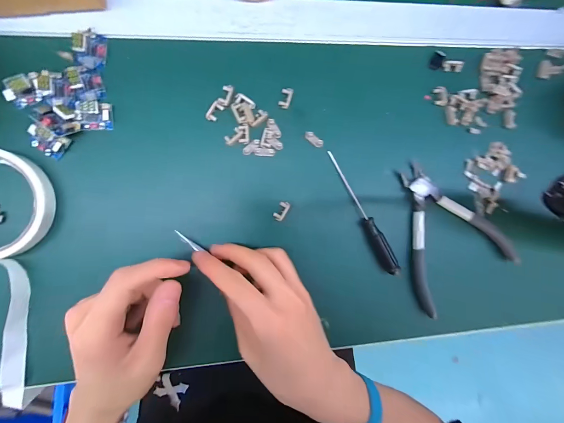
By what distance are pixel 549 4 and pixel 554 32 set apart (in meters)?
0.029

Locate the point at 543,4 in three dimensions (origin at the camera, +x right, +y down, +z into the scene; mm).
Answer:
(287, -226, 304)

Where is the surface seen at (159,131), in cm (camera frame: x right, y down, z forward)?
(-13.0, -8.5, 29.5)

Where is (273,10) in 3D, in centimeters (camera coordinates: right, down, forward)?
(-0.9, -19.6, 27.1)

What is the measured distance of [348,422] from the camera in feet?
0.768

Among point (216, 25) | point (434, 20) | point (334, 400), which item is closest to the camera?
point (334, 400)

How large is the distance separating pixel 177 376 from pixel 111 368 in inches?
8.23

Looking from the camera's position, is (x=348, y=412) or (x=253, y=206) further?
(x=253, y=206)

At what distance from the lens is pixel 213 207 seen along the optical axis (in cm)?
33.7

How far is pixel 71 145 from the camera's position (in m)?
0.246

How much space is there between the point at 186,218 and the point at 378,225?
22.1cm

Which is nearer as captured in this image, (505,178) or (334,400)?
(334,400)

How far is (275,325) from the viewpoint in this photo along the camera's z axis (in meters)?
0.201

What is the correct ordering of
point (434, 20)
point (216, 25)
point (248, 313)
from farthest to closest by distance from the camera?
1. point (434, 20)
2. point (216, 25)
3. point (248, 313)

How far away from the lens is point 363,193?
32.3 centimetres

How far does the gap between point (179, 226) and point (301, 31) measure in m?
0.244

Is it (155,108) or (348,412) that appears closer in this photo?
(348,412)

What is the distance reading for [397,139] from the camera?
307 millimetres

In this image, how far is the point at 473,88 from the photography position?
0.289 m

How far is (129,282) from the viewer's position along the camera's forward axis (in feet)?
0.589

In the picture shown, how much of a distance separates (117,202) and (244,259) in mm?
160

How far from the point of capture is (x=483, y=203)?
0.297 meters

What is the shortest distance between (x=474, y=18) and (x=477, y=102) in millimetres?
96
